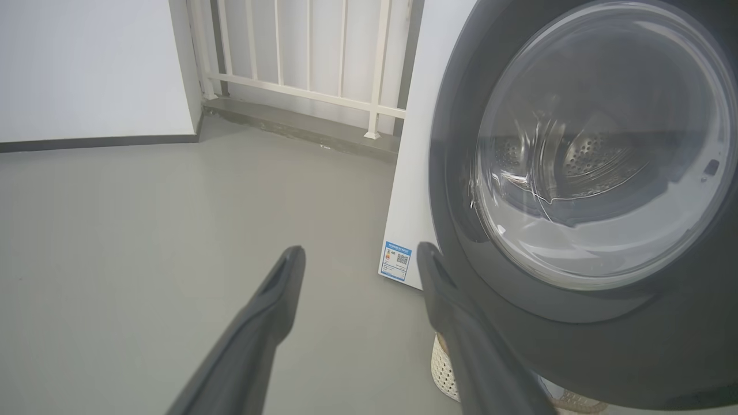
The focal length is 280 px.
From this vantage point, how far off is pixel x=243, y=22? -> I'd say 134.2 centimetres.
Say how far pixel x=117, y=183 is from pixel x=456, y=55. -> About 119.4 centimetres, straight-line.
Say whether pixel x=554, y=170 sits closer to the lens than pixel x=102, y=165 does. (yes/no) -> Yes
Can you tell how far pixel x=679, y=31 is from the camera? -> Depth: 33.1 centimetres.
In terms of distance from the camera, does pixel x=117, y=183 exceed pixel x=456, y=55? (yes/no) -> Yes
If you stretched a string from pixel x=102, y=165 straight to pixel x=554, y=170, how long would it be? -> It comes to 152.2 centimetres.
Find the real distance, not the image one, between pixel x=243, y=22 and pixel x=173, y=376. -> I'd say 145.1 centimetres.
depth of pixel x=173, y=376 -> I'd estimate 48.6 centimetres.
